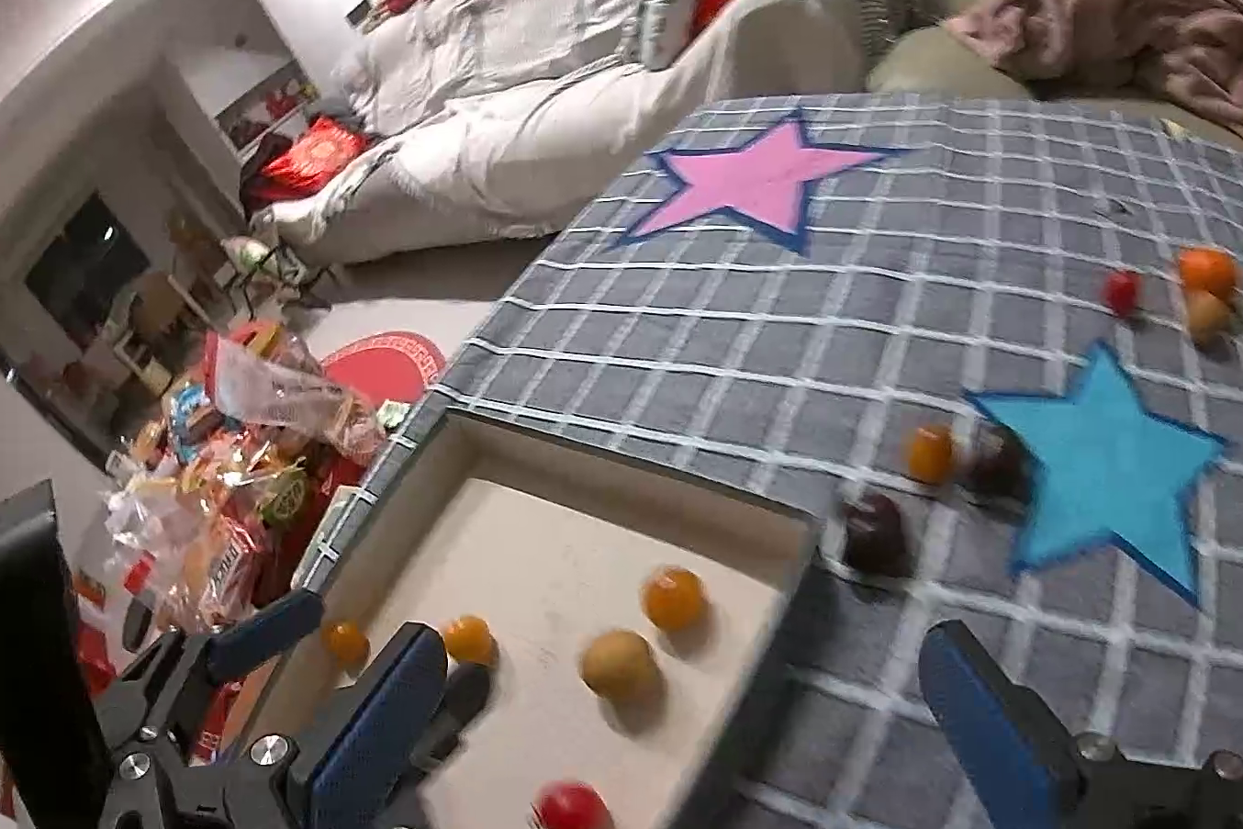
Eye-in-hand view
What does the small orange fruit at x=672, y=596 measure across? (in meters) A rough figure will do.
Approximately 0.02 meters
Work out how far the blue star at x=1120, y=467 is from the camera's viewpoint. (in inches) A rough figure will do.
Approximately 7 inches
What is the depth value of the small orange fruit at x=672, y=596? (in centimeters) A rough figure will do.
Approximately 19 centimeters
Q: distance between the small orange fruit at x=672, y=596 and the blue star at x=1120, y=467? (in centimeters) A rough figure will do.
Approximately 19 centimeters
